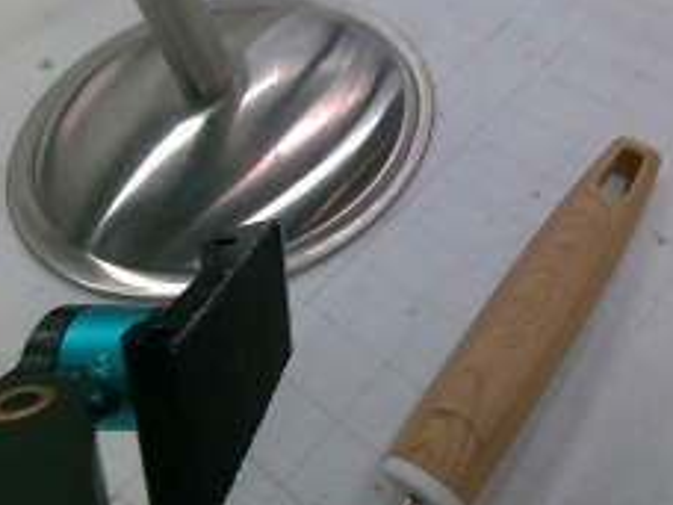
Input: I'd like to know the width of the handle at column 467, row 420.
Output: 0.8 inches wide.
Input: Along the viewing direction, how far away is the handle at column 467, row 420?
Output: The camera is 5.5 inches from the handle at column 467, row 420.
